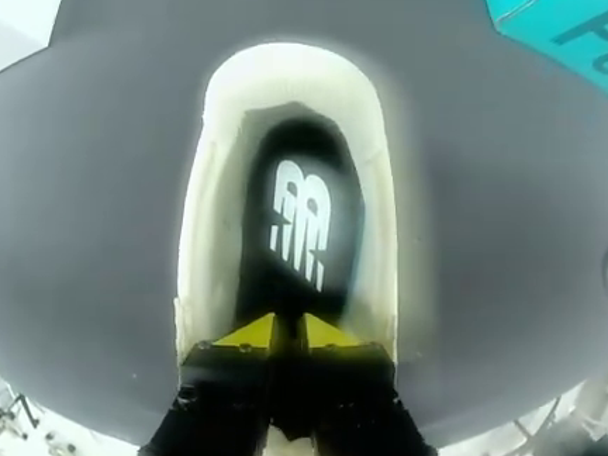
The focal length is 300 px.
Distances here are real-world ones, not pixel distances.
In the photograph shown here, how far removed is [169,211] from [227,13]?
13.9 cm

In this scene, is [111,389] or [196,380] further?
[111,389]

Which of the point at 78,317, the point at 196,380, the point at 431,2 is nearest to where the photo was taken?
the point at 196,380

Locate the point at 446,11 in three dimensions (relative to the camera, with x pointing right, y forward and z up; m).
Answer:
(0.110, 0.160, 0.159)

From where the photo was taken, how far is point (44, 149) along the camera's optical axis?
0.531 ft

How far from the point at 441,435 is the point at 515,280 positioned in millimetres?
168

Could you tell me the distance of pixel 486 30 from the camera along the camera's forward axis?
0.163 meters

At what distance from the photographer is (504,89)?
17.1 centimetres

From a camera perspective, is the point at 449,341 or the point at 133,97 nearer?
the point at 133,97

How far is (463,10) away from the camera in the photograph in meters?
0.160

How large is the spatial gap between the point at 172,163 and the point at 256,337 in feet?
0.418

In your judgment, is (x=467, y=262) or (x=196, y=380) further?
(x=467, y=262)

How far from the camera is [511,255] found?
191 millimetres

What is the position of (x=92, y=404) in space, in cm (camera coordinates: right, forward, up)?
(-20.6, 20.0, -18.2)

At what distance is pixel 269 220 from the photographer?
0.452 feet

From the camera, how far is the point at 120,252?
0.178 meters

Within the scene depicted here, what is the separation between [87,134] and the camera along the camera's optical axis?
0.535 ft

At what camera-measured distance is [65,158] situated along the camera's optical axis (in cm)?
16.5

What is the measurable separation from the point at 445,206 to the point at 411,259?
0.042 metres

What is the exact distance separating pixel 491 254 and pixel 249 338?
18.7 cm

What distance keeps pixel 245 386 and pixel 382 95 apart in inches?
6.80

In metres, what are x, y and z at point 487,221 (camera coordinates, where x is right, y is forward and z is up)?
(0.133, 0.186, 0.002)

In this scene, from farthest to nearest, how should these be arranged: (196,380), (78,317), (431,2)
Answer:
(78,317) → (431,2) → (196,380)
